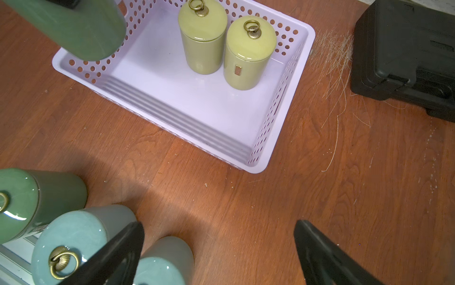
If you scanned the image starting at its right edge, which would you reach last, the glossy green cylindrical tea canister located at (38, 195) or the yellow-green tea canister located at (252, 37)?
The glossy green cylindrical tea canister.
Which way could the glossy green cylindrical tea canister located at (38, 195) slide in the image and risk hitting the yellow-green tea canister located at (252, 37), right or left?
Right.
